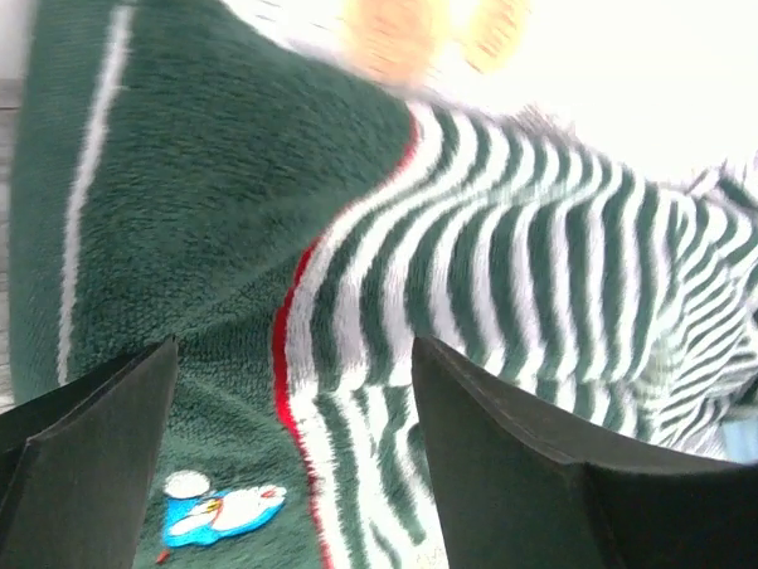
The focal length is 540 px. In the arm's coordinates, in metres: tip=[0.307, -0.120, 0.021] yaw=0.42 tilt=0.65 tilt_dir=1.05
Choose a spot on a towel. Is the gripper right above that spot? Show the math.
Towel: pixel (285, 217)
Going straight down, the gripper lands at: (271, 322)
Offset right in the picture ≈ 0.005 m
Offset up in the picture ≈ 0.032 m
Picture right, in the arm's axes = (cos(yaw), sin(yaw)) = (cos(0.42), sin(0.42)) = (0.913, 0.408)
Picture up, in the arm's axes = (-sin(yaw), cos(yaw)) = (-0.408, 0.913)
Move = offset right * picture right + offset up * picture up = 0.005 * (0.913, 0.408) + 0.032 * (-0.408, 0.913) = (-0.008, 0.031) m
Target = tip + move = (0.307, -0.120) + (-0.008, 0.031) = (0.299, -0.089) m
Distance to move = sqrt((-0.008)^2 + 0.031^2) = 0.032 m
Lined up (within 0.02 m)? 0.032 >= 0.02, so no
